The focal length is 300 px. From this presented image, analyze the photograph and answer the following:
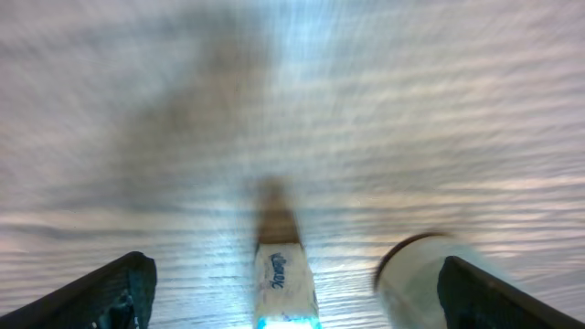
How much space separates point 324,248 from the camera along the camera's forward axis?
168 mm

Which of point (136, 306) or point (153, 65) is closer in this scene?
point (136, 306)

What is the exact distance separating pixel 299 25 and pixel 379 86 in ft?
0.155

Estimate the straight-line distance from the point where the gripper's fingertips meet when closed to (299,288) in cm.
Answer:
3.7

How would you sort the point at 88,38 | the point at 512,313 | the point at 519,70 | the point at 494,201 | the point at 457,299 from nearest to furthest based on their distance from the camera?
the point at 512,313
the point at 457,299
the point at 88,38
the point at 519,70
the point at 494,201

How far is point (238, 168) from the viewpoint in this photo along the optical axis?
145mm

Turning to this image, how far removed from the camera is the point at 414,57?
0.141m

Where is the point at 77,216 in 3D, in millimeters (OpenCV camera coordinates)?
(-103, 24, 140)

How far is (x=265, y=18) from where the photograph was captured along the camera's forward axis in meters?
0.125

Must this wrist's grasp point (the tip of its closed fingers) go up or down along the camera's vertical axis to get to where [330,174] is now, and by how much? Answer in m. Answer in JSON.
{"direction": "up", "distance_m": 0.029}

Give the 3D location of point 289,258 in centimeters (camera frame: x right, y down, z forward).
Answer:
(-0.2, 4.6, 14.8)

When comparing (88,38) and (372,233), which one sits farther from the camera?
(372,233)

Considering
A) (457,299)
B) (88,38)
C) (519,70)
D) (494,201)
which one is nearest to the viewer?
(457,299)

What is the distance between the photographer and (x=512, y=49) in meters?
0.147

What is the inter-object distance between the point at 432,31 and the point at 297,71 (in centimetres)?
6.7

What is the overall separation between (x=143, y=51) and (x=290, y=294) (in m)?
0.118

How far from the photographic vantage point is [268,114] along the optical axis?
0.139 meters

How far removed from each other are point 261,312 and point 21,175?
0.121m

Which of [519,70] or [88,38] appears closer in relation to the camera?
[88,38]

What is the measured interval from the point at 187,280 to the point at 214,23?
13.0 centimetres

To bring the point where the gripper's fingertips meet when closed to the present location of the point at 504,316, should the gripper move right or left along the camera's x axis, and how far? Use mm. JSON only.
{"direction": "right", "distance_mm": 49}

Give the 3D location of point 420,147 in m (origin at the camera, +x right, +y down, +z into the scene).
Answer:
(0.067, -0.009, 0.157)

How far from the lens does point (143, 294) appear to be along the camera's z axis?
9.4cm

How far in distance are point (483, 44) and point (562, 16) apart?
0.043 m

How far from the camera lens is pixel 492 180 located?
0.560ft

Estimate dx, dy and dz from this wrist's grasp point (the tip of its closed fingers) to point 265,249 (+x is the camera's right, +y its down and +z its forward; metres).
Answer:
(-0.014, 0.010, 0.060)

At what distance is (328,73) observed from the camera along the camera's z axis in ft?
0.449
